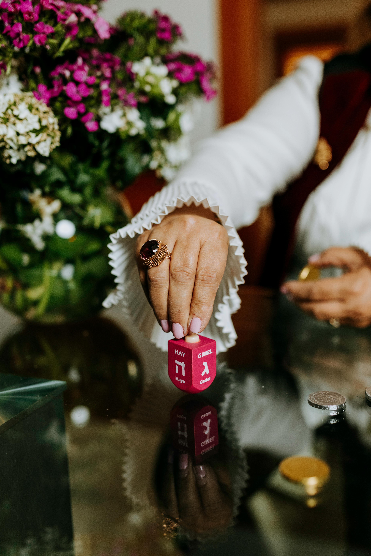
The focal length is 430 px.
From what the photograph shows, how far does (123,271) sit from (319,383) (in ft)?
0.78

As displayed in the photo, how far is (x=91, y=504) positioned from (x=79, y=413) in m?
0.12

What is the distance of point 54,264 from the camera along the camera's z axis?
54 cm

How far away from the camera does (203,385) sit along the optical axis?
0.40 meters

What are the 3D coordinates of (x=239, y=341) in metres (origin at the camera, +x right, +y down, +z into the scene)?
(0.07, 0.09, 0.58)

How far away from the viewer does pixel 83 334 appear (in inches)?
23.9

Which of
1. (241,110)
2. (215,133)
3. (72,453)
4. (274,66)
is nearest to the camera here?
(72,453)

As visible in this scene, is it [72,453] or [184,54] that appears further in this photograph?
[184,54]

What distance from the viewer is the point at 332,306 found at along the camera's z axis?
0.55 m

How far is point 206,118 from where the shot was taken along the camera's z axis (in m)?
1.42

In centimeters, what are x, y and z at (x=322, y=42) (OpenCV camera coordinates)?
(119, -204, 373)

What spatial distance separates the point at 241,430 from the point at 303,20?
13.9ft

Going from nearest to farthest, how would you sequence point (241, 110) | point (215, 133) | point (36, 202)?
1. point (36, 202)
2. point (215, 133)
3. point (241, 110)

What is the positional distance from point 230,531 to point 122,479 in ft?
0.30

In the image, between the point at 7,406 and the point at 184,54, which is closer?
the point at 7,406

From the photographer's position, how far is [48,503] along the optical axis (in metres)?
0.31

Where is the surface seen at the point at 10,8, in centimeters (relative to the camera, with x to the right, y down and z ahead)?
(-17, -26, 42)

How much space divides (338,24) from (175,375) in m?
4.11

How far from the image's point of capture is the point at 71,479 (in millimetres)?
322

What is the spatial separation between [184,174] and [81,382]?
0.93ft

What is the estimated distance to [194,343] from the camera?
0.38 meters

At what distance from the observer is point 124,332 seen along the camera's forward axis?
62 centimetres
